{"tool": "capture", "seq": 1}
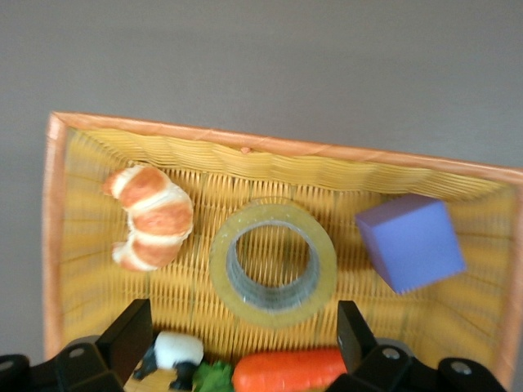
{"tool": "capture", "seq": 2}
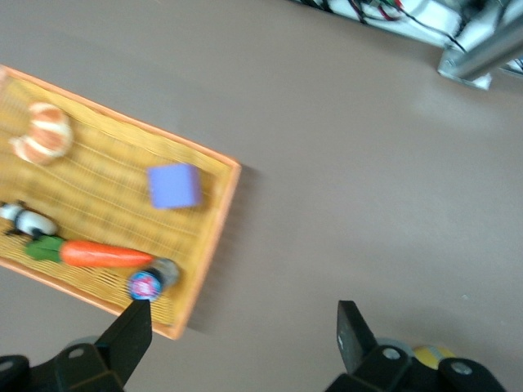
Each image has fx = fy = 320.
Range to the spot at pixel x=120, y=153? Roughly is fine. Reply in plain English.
The distance between the camera and the spot at pixel x=120, y=153 comes out to 53 cm.
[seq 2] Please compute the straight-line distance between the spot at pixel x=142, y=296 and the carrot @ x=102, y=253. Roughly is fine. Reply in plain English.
The actual distance between the spot at pixel x=142, y=296 and the carrot @ x=102, y=253 is close to 12 cm.
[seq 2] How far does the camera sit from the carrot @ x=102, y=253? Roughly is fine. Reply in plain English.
The camera sees the carrot @ x=102, y=253 at a depth of 50 cm.
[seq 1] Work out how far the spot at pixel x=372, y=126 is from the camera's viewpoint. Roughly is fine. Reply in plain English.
Along the camera's viewing axis, the spot at pixel x=372, y=126 is 31 cm out.
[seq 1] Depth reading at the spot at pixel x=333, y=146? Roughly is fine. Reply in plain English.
The range from the camera to the spot at pixel x=333, y=146 is 25 cm.
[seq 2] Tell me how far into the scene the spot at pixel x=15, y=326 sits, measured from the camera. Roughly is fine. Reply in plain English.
In camera coordinates, the spot at pixel x=15, y=326 has a depth of 54 cm.
